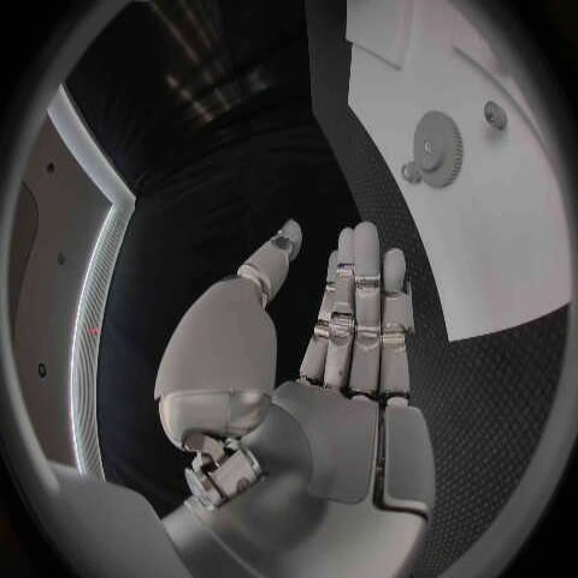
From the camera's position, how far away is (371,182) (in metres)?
0.27

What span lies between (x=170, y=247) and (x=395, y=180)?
1.25 metres

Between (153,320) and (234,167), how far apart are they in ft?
3.55

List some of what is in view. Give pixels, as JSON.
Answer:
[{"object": "grey toothed gear", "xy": [436, 131]}]

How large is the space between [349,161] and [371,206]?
0.415 feet

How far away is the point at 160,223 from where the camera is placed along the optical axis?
3.394 feet

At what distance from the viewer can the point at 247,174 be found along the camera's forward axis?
3.658 ft

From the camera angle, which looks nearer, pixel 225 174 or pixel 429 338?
pixel 429 338

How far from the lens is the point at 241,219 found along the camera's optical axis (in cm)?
97.3

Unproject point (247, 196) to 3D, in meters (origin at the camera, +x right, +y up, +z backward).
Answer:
(-0.303, 0.508, -1.033)

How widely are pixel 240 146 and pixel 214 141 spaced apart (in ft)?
0.91

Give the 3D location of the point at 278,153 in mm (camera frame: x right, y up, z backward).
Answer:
(-107, 896, -1175)

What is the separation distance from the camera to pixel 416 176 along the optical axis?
0.13 metres

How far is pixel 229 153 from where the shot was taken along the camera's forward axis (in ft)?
4.05

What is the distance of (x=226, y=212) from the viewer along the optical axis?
100.2 centimetres

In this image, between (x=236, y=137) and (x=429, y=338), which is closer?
(x=429, y=338)

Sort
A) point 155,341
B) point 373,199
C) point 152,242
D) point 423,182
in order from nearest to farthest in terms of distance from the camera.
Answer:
point 423,182
point 373,199
point 155,341
point 152,242

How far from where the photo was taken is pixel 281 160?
1.14 m
